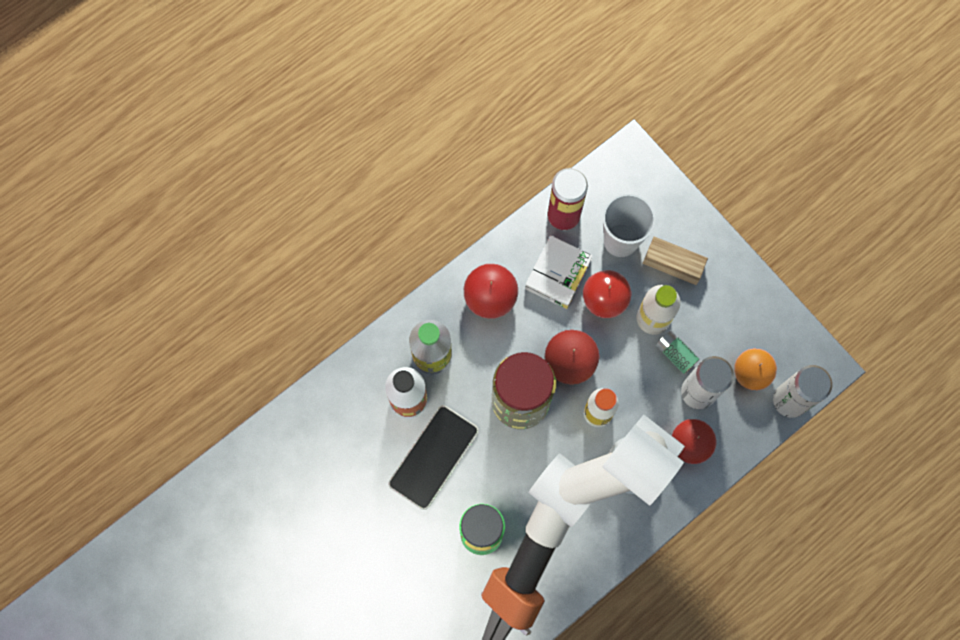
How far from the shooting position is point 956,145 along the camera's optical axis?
2.56 meters

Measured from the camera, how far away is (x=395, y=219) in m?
2.51

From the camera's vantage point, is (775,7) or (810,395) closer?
(810,395)

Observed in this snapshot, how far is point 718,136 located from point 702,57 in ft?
0.61

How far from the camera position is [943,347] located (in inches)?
96.20

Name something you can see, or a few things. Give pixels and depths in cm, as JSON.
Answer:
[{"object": "can", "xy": [802, 391], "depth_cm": 167.1}, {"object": "cup", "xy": [627, 224], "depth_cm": 186.3}]

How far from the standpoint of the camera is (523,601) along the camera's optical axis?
1499 mm

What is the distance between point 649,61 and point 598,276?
38.19 inches

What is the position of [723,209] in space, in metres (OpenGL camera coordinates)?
(0.511, 0.232, -2.517)

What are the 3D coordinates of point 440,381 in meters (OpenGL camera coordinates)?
(-0.060, -0.093, -1.809)

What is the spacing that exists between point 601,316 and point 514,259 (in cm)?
16.7

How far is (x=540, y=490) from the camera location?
146.0 cm

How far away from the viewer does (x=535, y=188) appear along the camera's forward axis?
252.7 cm

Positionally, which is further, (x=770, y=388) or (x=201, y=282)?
(x=201, y=282)

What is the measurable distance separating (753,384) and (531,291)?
1.182 feet

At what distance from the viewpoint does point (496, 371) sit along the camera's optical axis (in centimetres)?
167.4

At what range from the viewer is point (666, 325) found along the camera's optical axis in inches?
70.31
